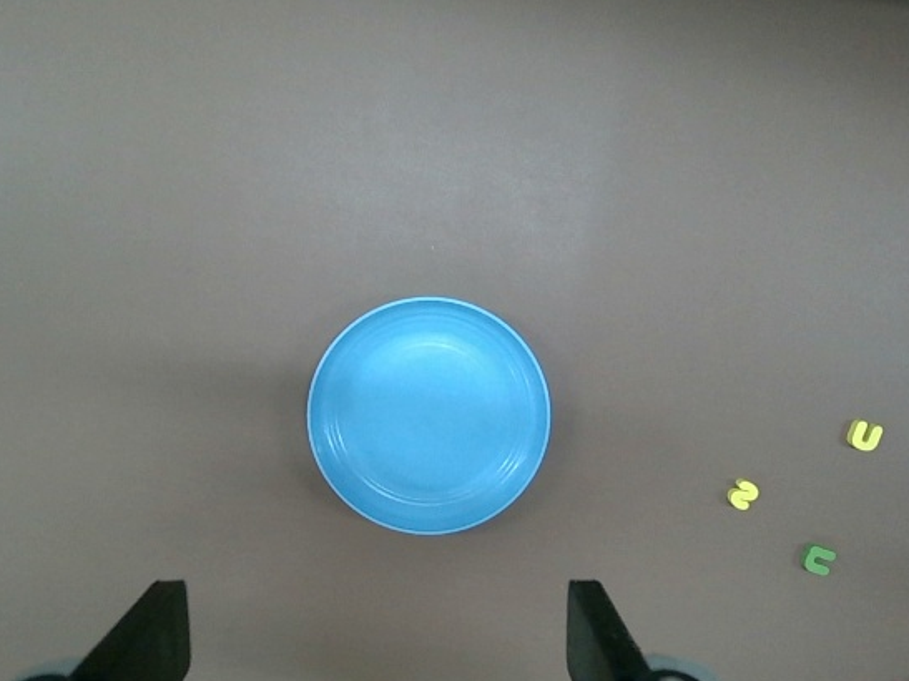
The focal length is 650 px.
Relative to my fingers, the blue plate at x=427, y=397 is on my right.
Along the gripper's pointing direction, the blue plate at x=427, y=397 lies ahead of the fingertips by 0.379 meters.
